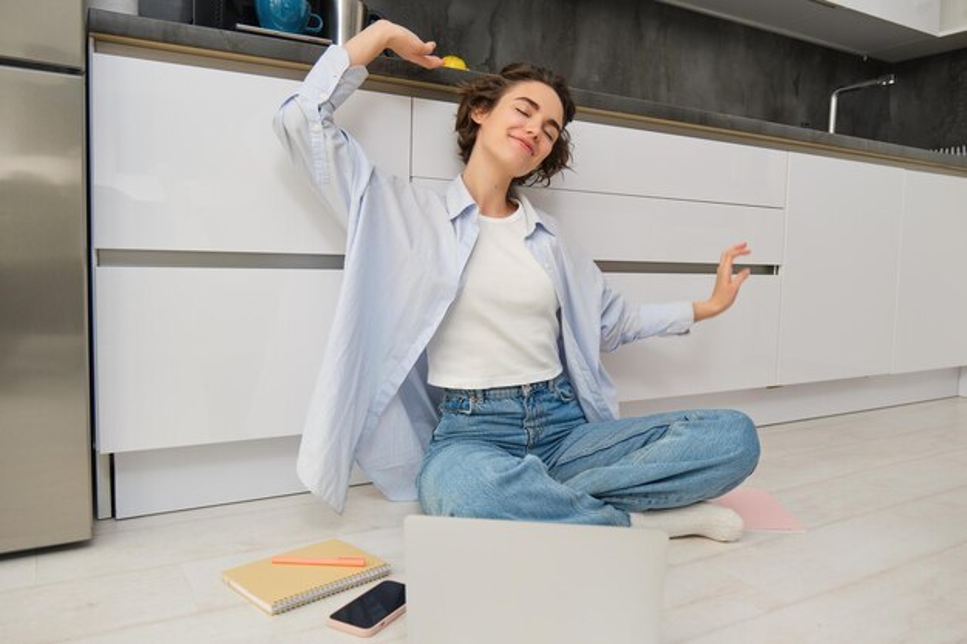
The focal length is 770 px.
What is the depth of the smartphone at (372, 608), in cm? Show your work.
Edge pixels: (334, 628), (404, 584)
Physical size parallel to the image plane ~ 11.8 cm
Size in the image = sqrt((404 - 334)**2 + (628 - 584)**2) = 83 px
Distance = focal length * physical size / size in the image = 770 * 11.8 / 83 = 109.5 cm
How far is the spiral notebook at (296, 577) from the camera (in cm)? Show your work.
Edge pixels: (243, 596), (377, 556)
Physical size parallel to the image plane ~ 21.7 cm
Size in the image = sqrt((377 - 243)**2 + (596 - 556)**2) = 140 px
Distance = focal length * physical size / size in the image = 770 * 21.7 / 140 = 119.3 cm
